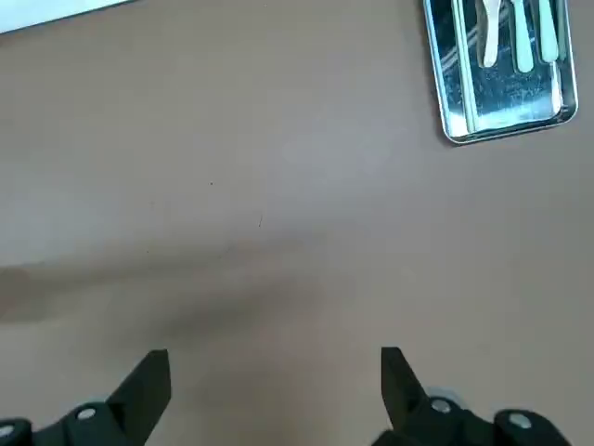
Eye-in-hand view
dist the shiny metal tray located at 501,71 to point 218,278? Round it. Answer in a sentence.
A string stretched from the shiny metal tray located at 501,71 to point 218,278 would measure 55 centimetres.
How far into the scene is point 521,106, counting from the camera? Round it. Answer in a sentence.
The estimated depth of point 521,106 from the camera is 55 centimetres.
Tell me if point 218,278 is nearer to the camera than 30 centimetres. Write 1 for yes and 0 for no.
0
Is the shiny metal tray located at 501,71 nearer than 40 centimetres to the camera or not? Write 1 for yes and 0 for no.
0
Tell me the distance from the viewpoint to point 511,197. Round it. Tell me briefly.
Point 511,197 lies at roughly 56 centimetres from the camera.
What depth does the camera see point 249,27 at? Round it. Answer in a sentence.
In this image, the depth of point 249,27 is roughly 55 centimetres.
Tell me the distance from the viewpoint to point 553,97. Round it. Tell me briefly.
Measured from the camera, point 553,97 is 55 centimetres away.
What's the distance from my viewpoint to point 410,263? Round it. Tell me briefly.
The range from the camera to point 410,263 is 58 centimetres.
